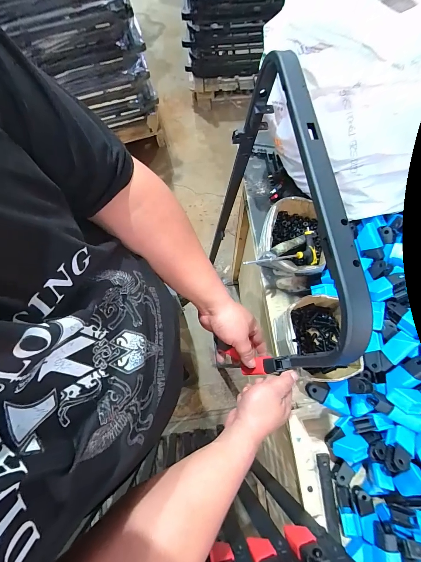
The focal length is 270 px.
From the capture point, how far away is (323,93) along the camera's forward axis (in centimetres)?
47.3

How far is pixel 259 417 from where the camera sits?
1.197ft

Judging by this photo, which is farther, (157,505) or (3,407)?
(157,505)

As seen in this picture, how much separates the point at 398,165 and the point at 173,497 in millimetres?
631

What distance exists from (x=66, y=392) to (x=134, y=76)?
58.36 inches

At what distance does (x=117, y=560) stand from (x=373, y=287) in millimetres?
541

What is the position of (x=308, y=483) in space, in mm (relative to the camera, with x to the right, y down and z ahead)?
(186, 384, 510)

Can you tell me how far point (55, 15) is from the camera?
103.0 cm

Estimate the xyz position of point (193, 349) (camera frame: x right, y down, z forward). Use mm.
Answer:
(-83, 332, 1295)

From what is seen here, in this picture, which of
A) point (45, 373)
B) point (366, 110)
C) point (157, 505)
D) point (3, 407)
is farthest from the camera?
point (366, 110)

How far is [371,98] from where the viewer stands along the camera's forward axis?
48.1cm

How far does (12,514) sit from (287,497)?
1.799ft

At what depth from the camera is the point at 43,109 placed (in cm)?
20.5

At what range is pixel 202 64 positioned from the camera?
1.480 meters

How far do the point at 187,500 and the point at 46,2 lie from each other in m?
1.567

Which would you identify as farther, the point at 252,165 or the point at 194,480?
the point at 252,165

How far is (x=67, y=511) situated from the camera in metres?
0.200

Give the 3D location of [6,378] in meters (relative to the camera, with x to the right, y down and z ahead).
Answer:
(-0.124, 0.059, 0.163)

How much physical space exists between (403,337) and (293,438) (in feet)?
0.934

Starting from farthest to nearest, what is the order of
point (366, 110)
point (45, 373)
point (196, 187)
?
point (196, 187), point (366, 110), point (45, 373)

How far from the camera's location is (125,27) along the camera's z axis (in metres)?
1.080

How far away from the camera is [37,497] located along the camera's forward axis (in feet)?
0.565

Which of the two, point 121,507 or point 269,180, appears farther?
point 269,180
